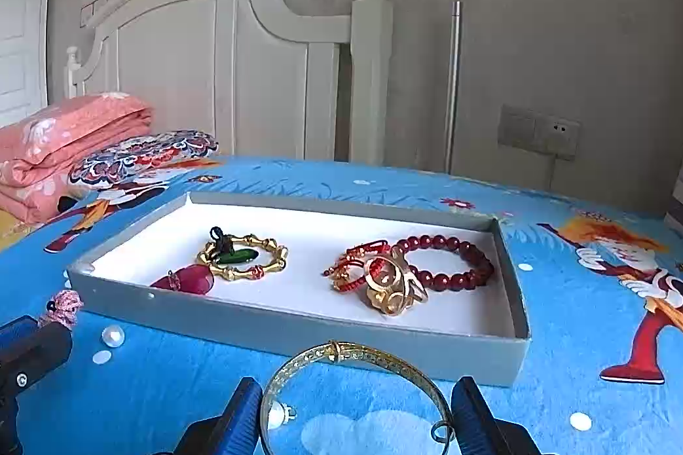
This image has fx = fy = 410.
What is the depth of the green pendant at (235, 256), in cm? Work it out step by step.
Physical size ≈ 3.5 cm
Endpoints: (212, 260), (257, 253)
Size in pixels = √((257 − 212)² + (260 − 253)²) = 46 px
Distance = focal length × physical size ÷ size in pixels = 410 × 3.5 ÷ 46 = 31.2 cm
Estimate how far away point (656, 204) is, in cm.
68.7
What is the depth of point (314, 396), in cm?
19.2
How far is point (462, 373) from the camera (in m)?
0.20
